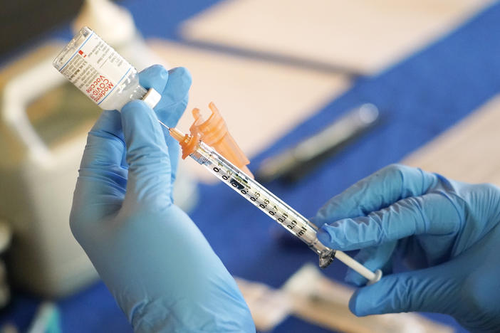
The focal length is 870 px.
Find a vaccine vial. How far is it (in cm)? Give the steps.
Pixel: (101, 72)
Edge pixels: (65, 46), (154, 106)
Apparent size = sqrt((154 - 65)^2 + (106 - 46)^2) = 107 px
Actual size ≈ 4.7 cm
Depth = focal length * actual size / apparent size = 870 * 4.7 / 107 = 38.2 cm
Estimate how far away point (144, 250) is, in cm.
39.3
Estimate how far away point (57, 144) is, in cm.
55.9
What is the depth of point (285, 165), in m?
0.632
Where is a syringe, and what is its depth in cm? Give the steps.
Pixel: (267, 201)
Edge pixels: (160, 122), (374, 282)
Apparent size = sqrt((374 - 160)^2 + (282 - 122)^2) = 267 px
Actual size ≈ 13.2 cm
Depth = focal length * actual size / apparent size = 870 * 13.2 / 267 = 43.0 cm
